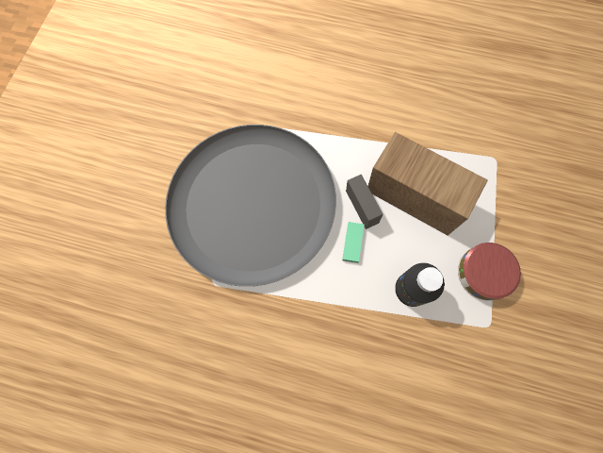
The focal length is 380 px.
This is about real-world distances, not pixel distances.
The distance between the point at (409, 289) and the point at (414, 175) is 0.161 meters.
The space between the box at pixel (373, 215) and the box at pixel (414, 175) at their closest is 0.007 meters.
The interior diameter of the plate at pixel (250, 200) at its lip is 0.268 meters.
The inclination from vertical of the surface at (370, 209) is 90 degrees.
